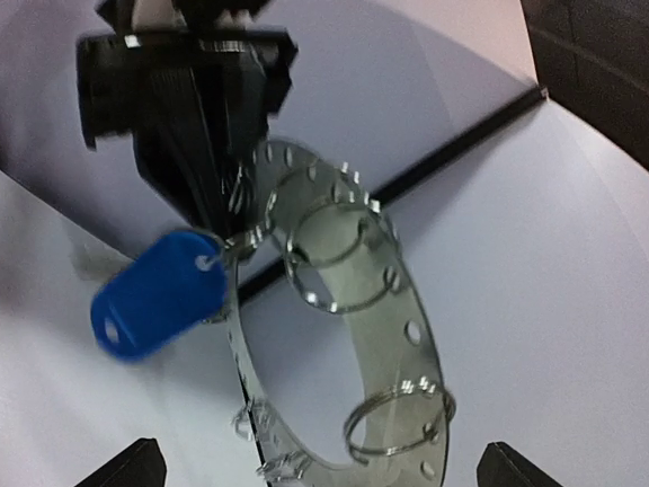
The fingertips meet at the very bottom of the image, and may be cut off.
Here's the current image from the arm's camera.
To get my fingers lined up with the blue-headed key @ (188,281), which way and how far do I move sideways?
Left 4.7cm.
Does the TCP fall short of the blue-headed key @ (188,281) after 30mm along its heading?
Yes.
